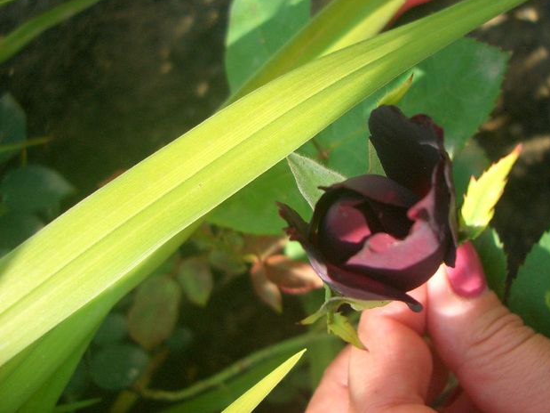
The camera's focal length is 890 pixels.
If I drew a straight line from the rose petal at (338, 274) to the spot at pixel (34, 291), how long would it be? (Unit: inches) roughly 3.2 inches
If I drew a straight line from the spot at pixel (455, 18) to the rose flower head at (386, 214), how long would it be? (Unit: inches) roughly 2.6 inches
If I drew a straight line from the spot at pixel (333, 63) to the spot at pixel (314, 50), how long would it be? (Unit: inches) roughly 2.1 inches
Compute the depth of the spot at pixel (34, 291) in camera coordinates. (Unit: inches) roughly 9.1 inches
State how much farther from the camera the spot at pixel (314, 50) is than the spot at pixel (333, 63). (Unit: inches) roughly 2.0 inches
